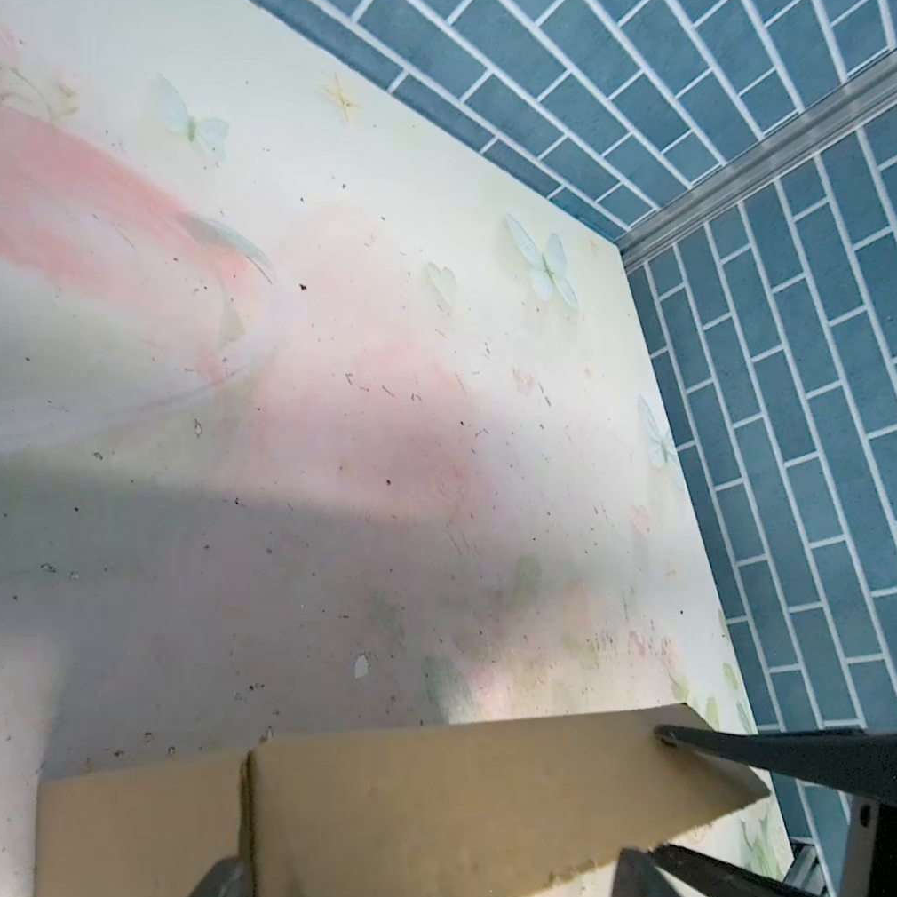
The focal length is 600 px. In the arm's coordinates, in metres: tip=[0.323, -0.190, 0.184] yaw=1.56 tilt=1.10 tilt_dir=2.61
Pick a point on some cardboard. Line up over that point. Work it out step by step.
Cardboard: pixel (392, 833)
Spot straight below the gripper: (342, 874)
Error right in the image: about 0.014 m
Error up in the image: about 0.005 m
Image right, in the arm's axes = (cos(yaw), sin(yaw)) = (cos(1.56), sin(1.56)) = (0.011, 1.000)
Image up, in the arm's axes = (-sin(yaw), cos(yaw)) = (-1.000, 0.011)
Move = error right * image right + error up * image up = 0.014 * (0.011, 1.000) + 0.005 * (-1.000, 0.011) = (-0.005, 0.014) m
Target = tip + move = (0.323, -0.190) + (-0.005, 0.014) = (0.318, -0.176) m
Length of the move = sqrt((-0.005)^2 + 0.014^2) = 0.015 m
Already lined up (within 0.02 m)? 0.015 < 0.02, so yes
